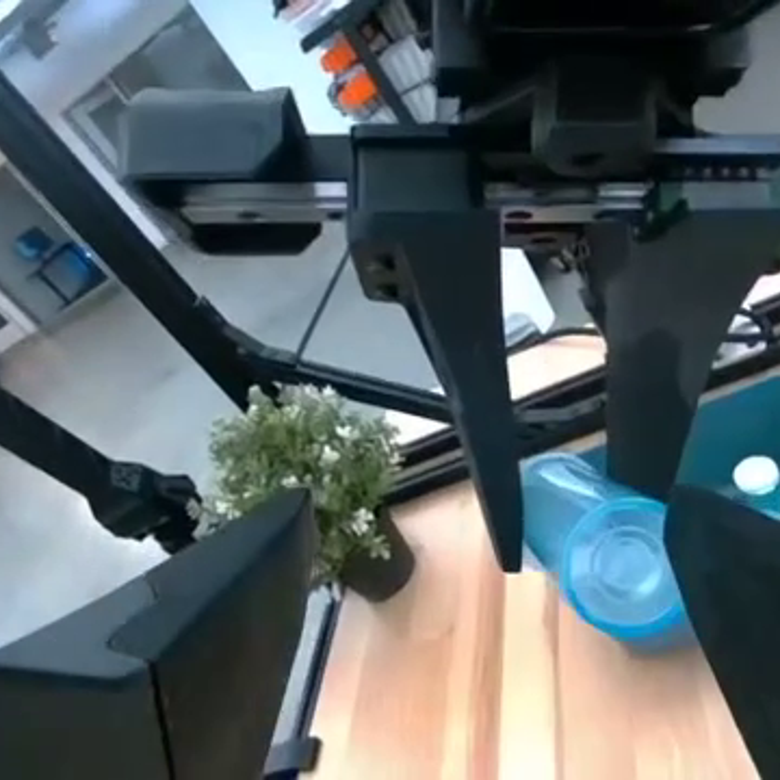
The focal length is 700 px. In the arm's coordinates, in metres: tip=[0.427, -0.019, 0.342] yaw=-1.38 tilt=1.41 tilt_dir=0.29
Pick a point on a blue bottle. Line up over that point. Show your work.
Blue bottle: at (616, 568)
Where the gripper would land: (538, 574)
Error right in the image ~ 0.011 m
Error up in the image ~ 0.000 m
Image right, in the arm's axes = (cos(yaw), sin(yaw)) = (cos(-1.38), sin(-1.38)) = (0.190, -0.982)
Image up, in the arm's axes = (-sin(yaw), cos(yaw)) = (0.982, 0.190)
Move = error right * image right + error up * image up = 0.011 * (0.190, -0.982) + 0.000 * (0.982, 0.190) = (0.002, -0.011) m
Goal = tip + move = (0.427, -0.019) + (0.002, -0.011) = (0.429, -0.030) m
Length of the move = sqrt(0.002**2 + (-0.011)**2) = 0.011 m
Lined up to begin with (within 0.02 m)? 0.011 < 0.02, so yes
